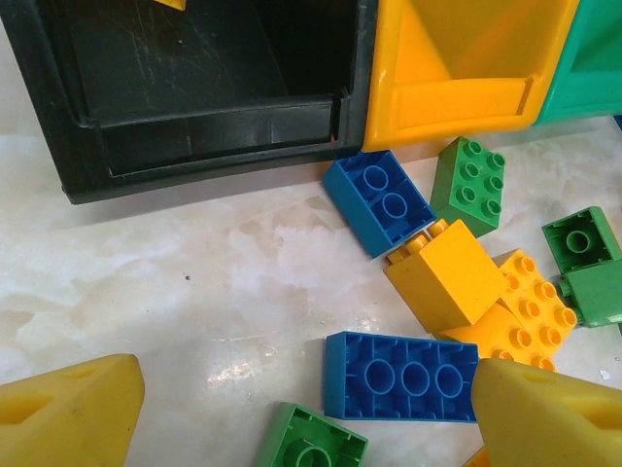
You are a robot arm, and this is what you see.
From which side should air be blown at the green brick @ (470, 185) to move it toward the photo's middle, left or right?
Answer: Right.
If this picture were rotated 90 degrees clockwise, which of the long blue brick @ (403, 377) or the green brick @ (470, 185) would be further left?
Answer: The long blue brick.
